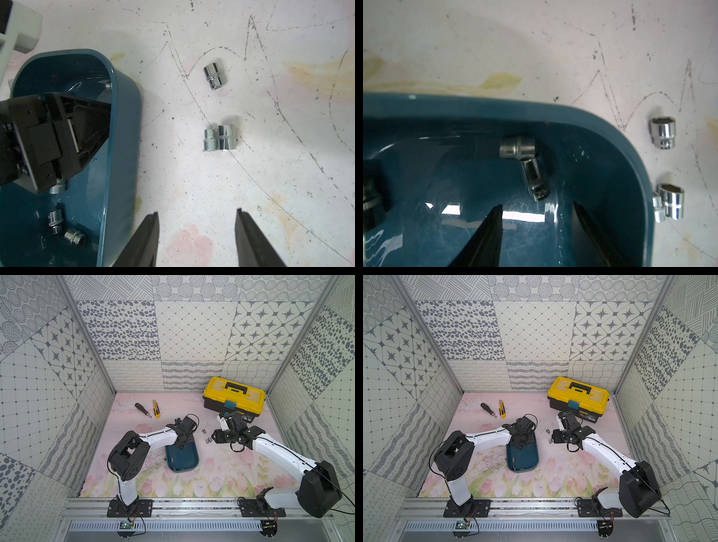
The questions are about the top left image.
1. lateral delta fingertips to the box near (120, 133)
left: 7.9 cm
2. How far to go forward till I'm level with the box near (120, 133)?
10.7 cm
